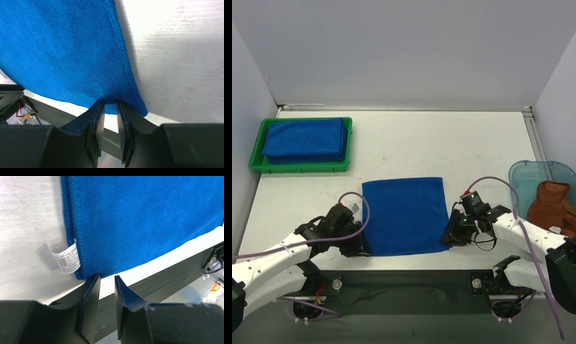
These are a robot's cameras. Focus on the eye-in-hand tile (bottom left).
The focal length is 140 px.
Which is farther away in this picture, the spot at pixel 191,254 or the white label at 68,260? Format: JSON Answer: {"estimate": "spot at pixel 191,254"}
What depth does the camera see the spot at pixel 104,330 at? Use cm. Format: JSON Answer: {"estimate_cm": 25.6}
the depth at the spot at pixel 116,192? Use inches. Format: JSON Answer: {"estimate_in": 4.2}
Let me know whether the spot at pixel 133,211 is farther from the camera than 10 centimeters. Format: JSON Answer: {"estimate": true}
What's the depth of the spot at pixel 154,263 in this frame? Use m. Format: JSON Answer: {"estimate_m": 0.216}
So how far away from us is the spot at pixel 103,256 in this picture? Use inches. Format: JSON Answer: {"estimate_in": 5.5}
